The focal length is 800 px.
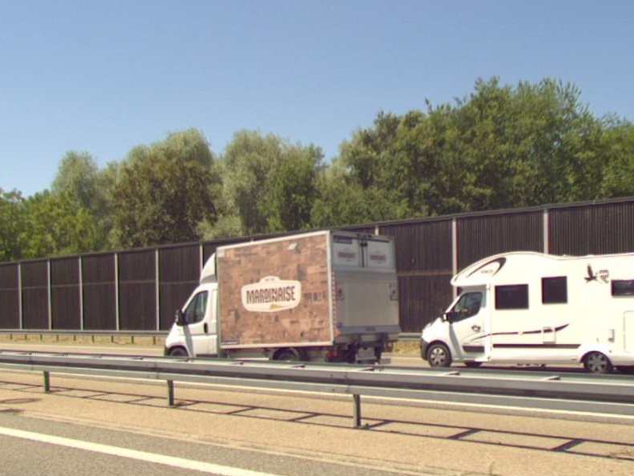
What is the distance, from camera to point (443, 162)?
146 feet

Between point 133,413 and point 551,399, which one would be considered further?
point 133,413

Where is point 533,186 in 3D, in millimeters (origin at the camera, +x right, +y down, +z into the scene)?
(12547, -2899, 46566)

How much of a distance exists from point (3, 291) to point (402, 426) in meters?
53.2

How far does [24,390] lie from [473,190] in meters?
32.5

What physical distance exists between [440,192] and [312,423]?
36106 mm

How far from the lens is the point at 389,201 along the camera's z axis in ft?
133

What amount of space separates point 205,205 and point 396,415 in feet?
126

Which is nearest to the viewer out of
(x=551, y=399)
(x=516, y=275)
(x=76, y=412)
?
(x=551, y=399)

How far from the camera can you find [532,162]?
1844 inches

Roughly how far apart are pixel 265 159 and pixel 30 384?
41798 millimetres

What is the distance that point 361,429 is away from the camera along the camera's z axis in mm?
10322

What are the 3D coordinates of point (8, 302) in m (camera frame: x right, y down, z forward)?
(-22.24, 4.50, 57.47)

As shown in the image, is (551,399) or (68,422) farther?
(68,422)

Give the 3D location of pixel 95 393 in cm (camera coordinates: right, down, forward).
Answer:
(-444, 302, 1583)

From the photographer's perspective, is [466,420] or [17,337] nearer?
[466,420]

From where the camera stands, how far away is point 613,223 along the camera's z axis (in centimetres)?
2826

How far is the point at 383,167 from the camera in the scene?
47.2 meters

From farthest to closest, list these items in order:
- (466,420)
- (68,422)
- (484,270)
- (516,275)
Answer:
(516,275)
(484,270)
(68,422)
(466,420)

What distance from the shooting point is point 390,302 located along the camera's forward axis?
14.2 m

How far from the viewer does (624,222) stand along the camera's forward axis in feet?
92.0

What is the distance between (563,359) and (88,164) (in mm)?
65175

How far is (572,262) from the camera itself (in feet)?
61.1
